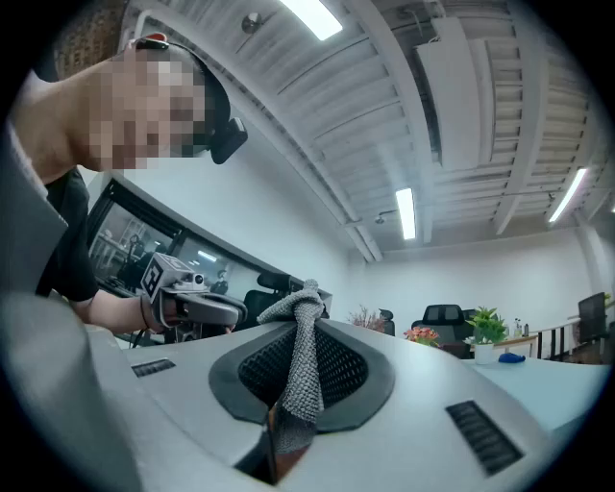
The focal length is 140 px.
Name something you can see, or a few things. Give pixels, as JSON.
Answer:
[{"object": "grey cloth", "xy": [300, 380]}]

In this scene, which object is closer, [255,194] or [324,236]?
[255,194]

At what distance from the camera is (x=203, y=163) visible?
1.36m

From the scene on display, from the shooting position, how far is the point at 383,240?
13.151 ft

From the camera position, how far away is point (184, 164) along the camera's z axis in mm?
1196

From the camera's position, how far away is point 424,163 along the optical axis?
1.59 m

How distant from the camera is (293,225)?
252.4 cm

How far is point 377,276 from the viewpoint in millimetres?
3722

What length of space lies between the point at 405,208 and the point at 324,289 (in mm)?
2250

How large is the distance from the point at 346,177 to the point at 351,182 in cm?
14.8

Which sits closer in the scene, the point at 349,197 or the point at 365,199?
the point at 349,197

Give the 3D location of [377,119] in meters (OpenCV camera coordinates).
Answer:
(0.999, -1.813, 1.532)

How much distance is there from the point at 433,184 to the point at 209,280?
142.47 inches

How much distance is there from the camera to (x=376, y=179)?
7.986 feet

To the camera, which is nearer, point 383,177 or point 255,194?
point 255,194

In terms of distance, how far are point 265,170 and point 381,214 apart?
2174 millimetres

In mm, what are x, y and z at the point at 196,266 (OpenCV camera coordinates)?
(-1335, 230, 1509)

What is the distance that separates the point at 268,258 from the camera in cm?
206.6
